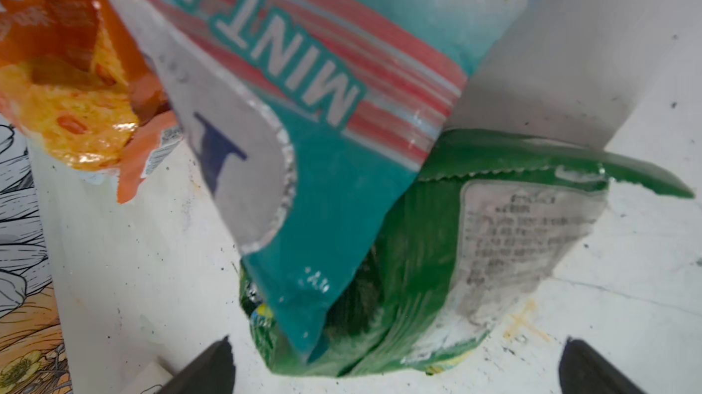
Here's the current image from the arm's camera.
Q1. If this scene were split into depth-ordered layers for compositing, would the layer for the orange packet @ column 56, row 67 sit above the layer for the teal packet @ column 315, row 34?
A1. No.

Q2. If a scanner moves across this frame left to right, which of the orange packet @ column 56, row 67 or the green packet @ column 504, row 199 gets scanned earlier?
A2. The orange packet.

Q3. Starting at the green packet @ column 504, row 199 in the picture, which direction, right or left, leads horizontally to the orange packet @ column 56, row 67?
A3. Left.

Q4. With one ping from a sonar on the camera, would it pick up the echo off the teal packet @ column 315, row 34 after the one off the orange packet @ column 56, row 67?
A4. No.

